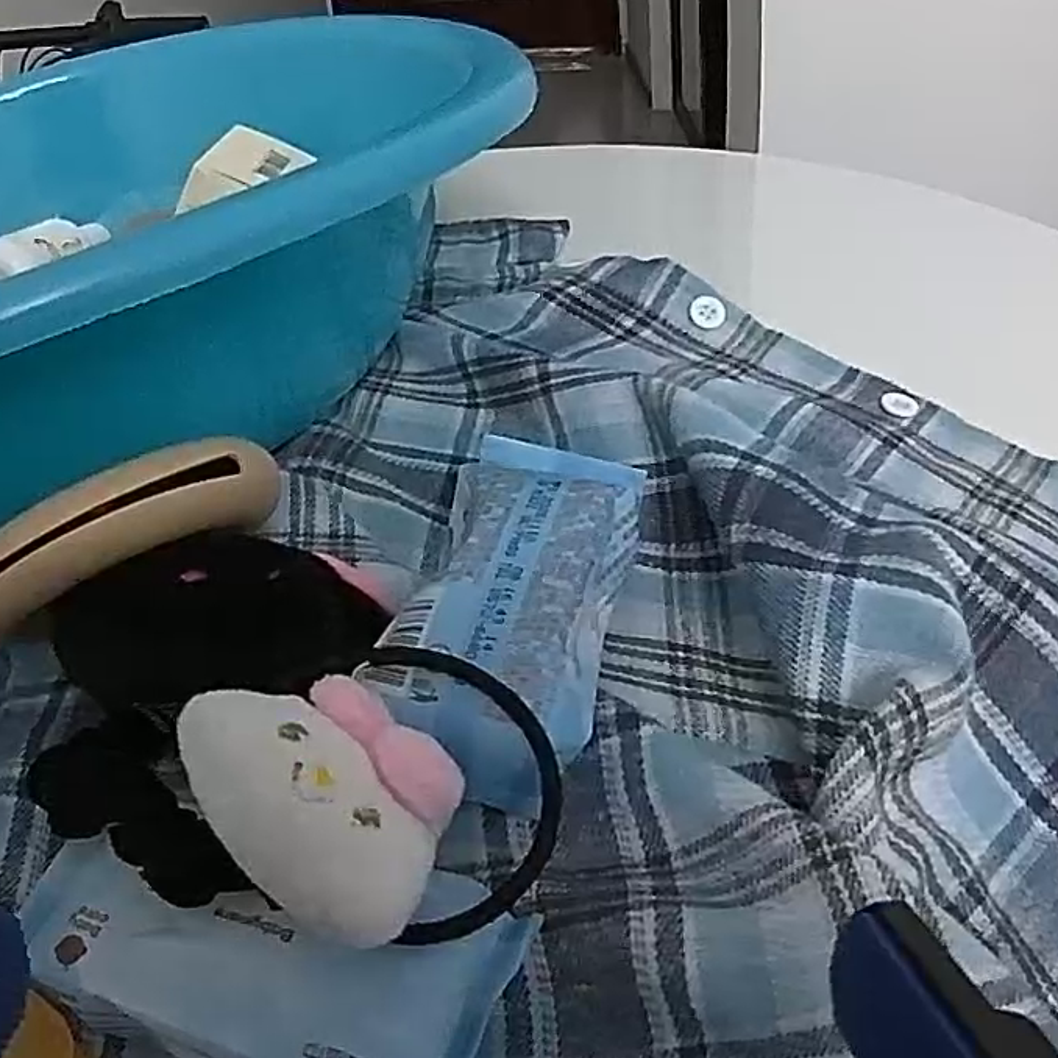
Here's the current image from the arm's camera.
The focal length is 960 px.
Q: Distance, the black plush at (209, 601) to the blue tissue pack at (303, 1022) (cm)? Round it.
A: Just about 8 centimeters.
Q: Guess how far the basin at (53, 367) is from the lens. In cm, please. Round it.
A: 19 centimeters.
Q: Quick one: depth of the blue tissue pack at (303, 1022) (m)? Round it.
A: The depth is 0.14 meters.
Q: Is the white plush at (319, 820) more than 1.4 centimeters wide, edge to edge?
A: Yes
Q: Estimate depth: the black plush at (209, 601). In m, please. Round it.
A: It's roughly 0.18 meters from the lens.
